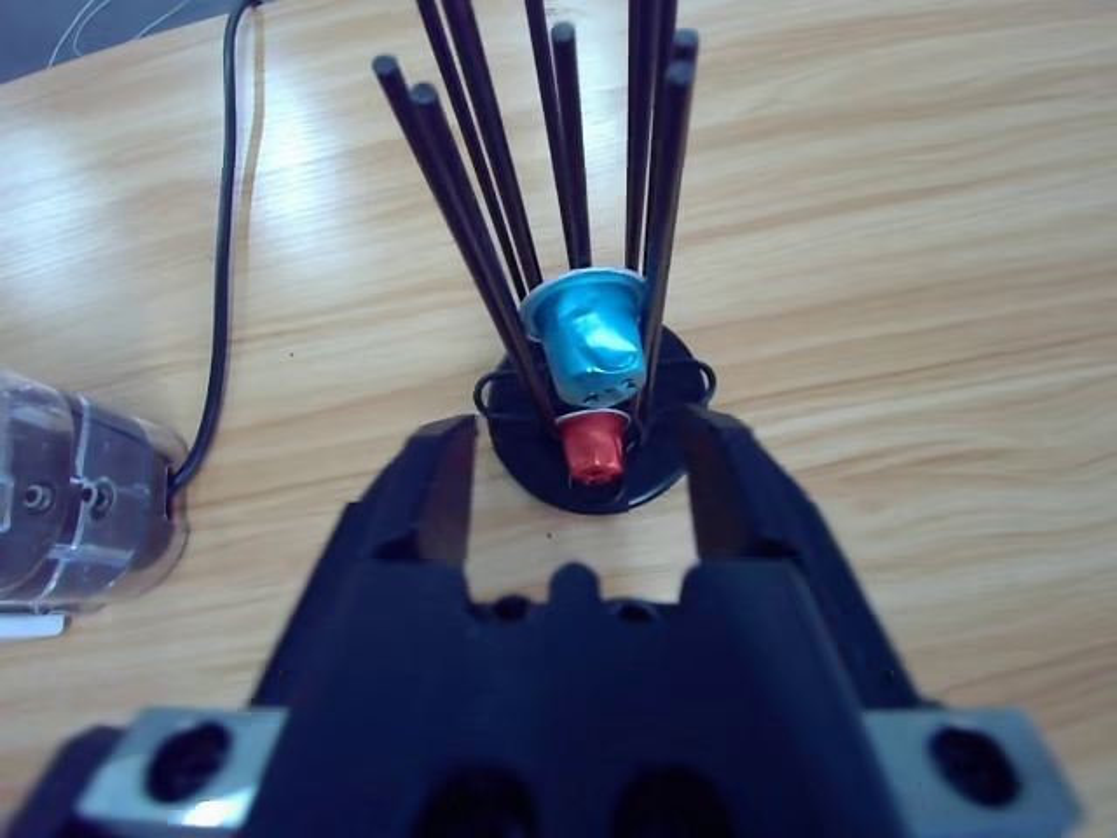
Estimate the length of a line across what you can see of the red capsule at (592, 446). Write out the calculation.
Actual size ≈ 2.6 cm
Edges: (564, 446), (623, 446)
Size in pixels = 623 − 564 = 59 px
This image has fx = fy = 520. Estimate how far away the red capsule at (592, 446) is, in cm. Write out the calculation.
Distance = focal length × actual size ÷ size in pixels = 520 × 2.6 ÷ 59 = 22.9 cm
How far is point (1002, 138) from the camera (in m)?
0.292
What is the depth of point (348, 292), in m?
0.298
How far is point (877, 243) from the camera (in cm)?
28.1
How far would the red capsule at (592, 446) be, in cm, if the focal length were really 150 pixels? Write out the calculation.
Distance = focal length × actual size ÷ size in pixels = 150 × 2.6 ÷ 59 = 6.6 cm
